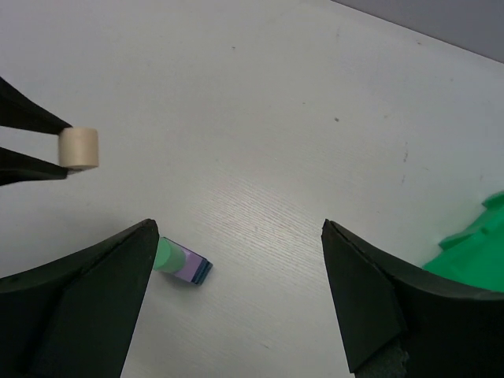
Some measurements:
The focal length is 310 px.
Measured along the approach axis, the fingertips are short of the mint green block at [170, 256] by 4.9 cm.
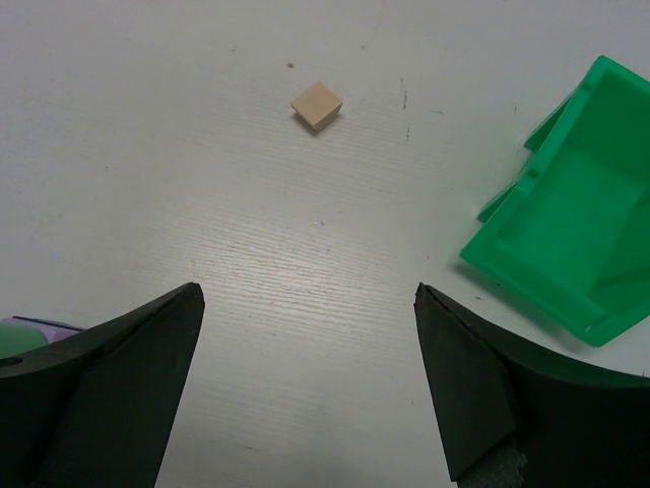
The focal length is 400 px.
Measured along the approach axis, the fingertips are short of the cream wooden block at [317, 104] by 23.1 cm.
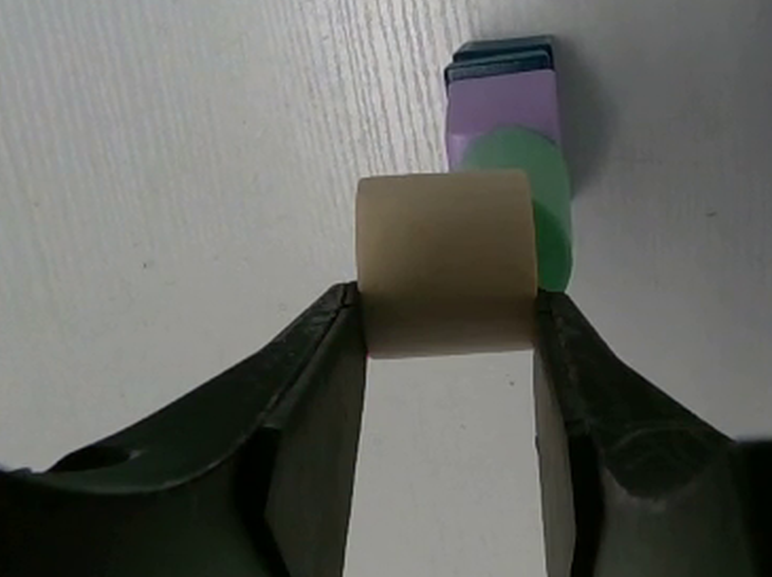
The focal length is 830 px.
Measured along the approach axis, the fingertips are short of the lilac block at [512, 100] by 8.4 cm.
